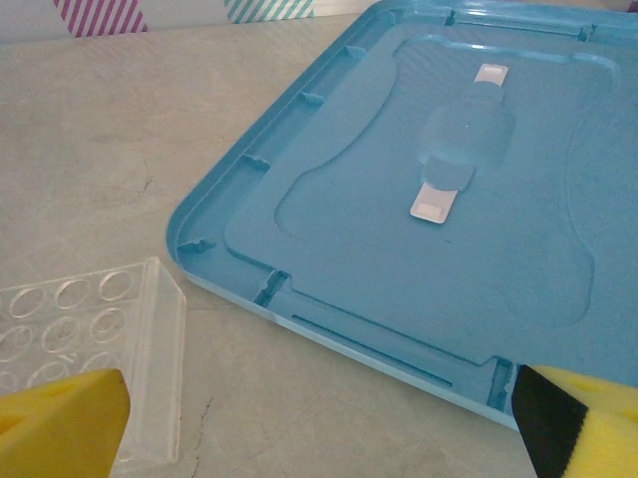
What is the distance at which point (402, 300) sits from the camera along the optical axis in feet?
0.582

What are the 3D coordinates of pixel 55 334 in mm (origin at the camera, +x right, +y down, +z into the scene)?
(-125, 45, 187)

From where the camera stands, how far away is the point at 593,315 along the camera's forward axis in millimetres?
163

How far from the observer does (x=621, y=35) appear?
293 mm

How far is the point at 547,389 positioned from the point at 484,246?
120mm

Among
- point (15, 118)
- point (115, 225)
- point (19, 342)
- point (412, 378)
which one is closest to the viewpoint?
point (412, 378)

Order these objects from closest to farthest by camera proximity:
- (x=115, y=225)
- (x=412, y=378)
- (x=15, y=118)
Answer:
1. (x=412, y=378)
2. (x=115, y=225)
3. (x=15, y=118)

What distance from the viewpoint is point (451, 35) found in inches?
12.75

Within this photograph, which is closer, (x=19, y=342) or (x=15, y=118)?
(x=19, y=342)

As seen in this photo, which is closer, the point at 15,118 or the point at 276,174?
the point at 276,174

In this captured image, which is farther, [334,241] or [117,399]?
[334,241]

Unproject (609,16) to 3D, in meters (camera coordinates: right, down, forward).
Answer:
(0.228, -0.173, 0.301)

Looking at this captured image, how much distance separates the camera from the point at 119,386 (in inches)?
3.56

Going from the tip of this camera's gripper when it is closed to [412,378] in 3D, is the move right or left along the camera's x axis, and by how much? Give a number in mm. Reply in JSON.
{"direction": "right", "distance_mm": 36}

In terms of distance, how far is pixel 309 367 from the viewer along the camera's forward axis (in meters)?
0.167

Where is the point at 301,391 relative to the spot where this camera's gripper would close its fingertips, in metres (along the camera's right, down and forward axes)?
(-0.007, 0.027, 0.068)

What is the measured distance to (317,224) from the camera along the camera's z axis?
0.691ft

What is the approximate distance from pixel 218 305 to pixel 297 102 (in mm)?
163

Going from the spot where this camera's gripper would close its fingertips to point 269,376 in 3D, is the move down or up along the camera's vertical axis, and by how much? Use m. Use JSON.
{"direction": "down", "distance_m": 0.023}

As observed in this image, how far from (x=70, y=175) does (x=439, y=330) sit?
0.255 metres

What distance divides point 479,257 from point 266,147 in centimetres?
14.6

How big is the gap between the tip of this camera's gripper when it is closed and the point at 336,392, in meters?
0.072

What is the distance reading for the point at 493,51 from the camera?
0.997 feet

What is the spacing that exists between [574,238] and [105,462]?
0.207m

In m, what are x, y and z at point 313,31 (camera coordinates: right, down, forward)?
(-0.001, -0.198, 0.369)

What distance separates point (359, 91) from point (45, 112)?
0.260m

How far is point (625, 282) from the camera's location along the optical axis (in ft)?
0.561
